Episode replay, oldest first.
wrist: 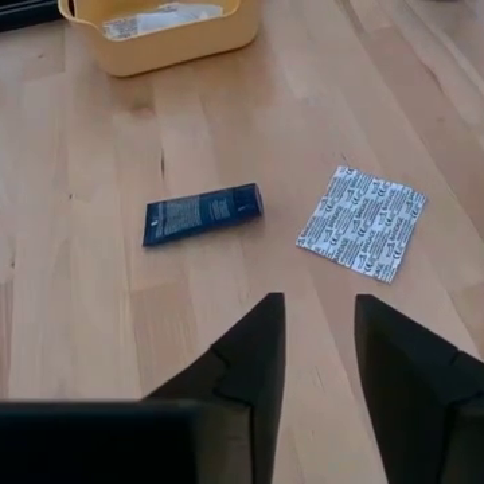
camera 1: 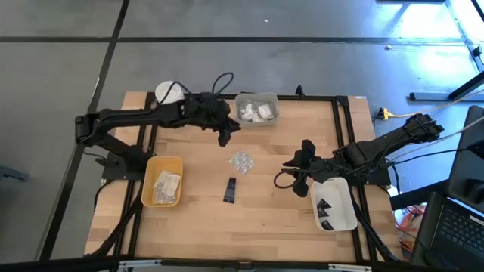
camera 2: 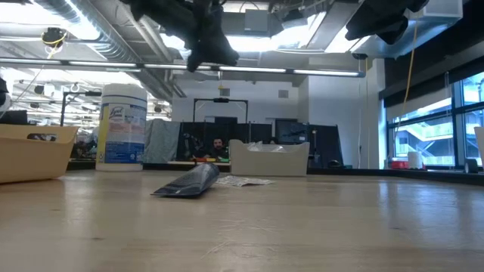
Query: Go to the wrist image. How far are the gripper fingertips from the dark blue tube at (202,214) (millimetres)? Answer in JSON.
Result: {"result_mm": 261}
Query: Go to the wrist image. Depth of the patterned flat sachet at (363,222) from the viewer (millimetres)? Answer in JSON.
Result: {"result_mm": 363}
